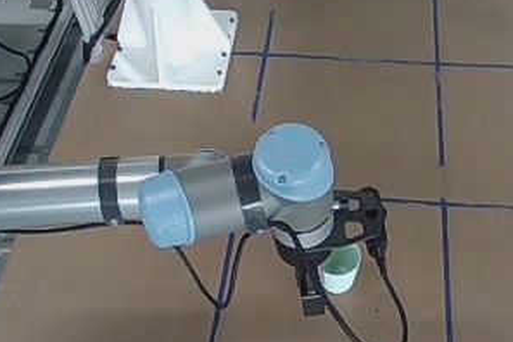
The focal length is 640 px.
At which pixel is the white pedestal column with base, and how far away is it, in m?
(171, 38), 1.383 m
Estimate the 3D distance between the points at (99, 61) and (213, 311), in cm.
70.3
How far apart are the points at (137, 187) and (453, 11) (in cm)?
110.2
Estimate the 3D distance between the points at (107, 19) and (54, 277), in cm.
61.0
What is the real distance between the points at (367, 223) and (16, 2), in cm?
262.3
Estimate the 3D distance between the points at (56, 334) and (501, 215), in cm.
83.5
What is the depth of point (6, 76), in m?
2.47
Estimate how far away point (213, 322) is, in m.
1.09
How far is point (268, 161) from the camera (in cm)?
60.7
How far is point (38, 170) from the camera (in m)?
0.73
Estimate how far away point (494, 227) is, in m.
1.21
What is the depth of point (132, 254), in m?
1.17
